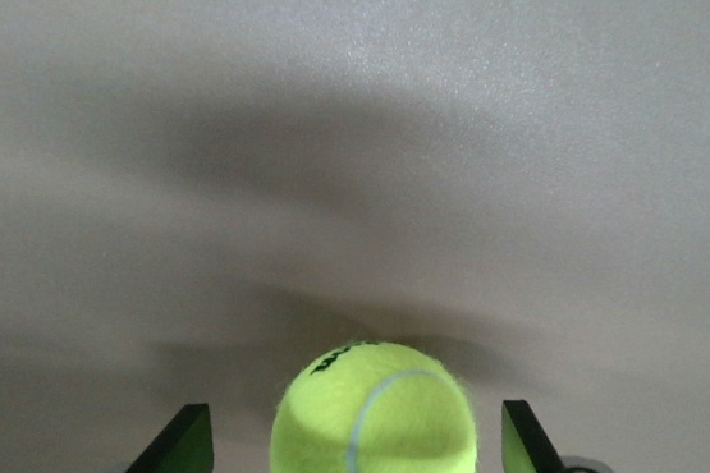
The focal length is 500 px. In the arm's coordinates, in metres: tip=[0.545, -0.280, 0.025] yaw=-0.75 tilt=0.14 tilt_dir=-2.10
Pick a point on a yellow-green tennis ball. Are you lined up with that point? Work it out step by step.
Yellow-green tennis ball: pixel (375, 442)
Where the gripper would land: (358, 419)
Offset right in the image: about 0.006 m
Offset up in the image: about 0.014 m, ignoring height (the point only appears below the landing spot because of the viewpoint)
Image right, in the arm's axes = (cos(yaw), sin(yaw)) = (cos(-0.75), sin(-0.75)) = (0.732, -0.682)
Image up, in the arm's axes = (-sin(yaw), cos(yaw)) = (0.682, 0.732)
Move = offset right * image right + offset up * image up = 0.006 * (0.732, -0.682) + 0.014 * (0.682, 0.732) = (0.014, 0.006) m
New position = tip + move = (0.545, -0.280) + (0.014, 0.006) = (0.559, -0.274) m
Distance to move = sqrt(0.014^2 + 0.006^2) = 0.015 m
Lined up (within 0.02 m)? 0.015 < 0.02, so yes
